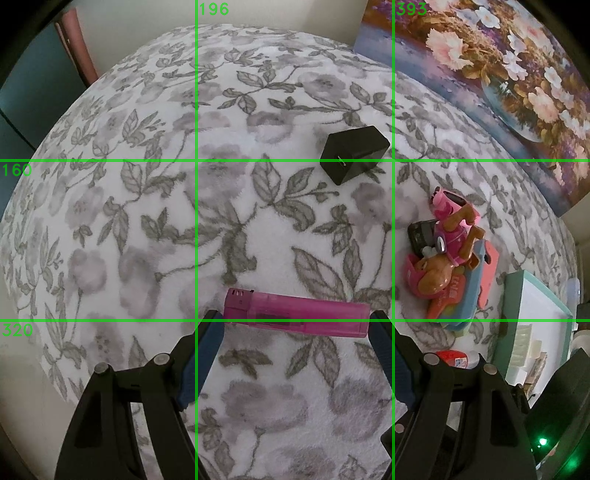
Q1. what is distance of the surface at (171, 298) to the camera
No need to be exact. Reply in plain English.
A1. Judging by eye, the surface at (171, 298) is 15 centimeters from the camera.

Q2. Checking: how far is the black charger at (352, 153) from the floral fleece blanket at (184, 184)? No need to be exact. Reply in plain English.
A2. The vector from the black charger at (352, 153) to the floral fleece blanket at (184, 184) has a length of 15 centimeters.

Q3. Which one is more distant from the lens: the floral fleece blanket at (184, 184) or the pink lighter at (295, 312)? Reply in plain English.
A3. Ranking the floral fleece blanket at (184, 184) and the pink lighter at (295, 312) by depth, the farther comes out as the floral fleece blanket.

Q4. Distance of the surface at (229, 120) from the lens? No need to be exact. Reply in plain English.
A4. The distance between the lens and the surface at (229, 120) is 20 centimeters.

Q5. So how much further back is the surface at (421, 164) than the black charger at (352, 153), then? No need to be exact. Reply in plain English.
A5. The range offset of the surface at (421, 164) beyond the black charger at (352, 153) is 5 centimeters.

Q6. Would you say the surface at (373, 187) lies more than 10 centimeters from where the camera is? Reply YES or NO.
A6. YES

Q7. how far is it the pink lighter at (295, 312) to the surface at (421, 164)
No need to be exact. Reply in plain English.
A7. Straight-line distance, the pink lighter at (295, 312) to the surface at (421, 164): 21 centimeters.

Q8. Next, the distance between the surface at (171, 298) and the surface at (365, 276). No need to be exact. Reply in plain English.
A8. The vector from the surface at (171, 298) to the surface at (365, 276) has a length of 15 centimeters.

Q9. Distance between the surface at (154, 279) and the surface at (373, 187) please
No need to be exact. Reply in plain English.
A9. From the surface at (154, 279) to the surface at (373, 187) it is 21 centimeters.

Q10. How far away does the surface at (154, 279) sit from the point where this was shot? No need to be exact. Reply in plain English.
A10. Relative to the camera, the surface at (154, 279) sits at a depth of 16 centimeters.

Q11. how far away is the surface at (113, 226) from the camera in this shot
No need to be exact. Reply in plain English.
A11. Seen from the camera, the surface at (113, 226) lies at a depth of 16 centimeters.

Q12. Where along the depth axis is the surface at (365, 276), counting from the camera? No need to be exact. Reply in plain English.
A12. The camera is separated from the surface at (365, 276) by 17 centimeters.

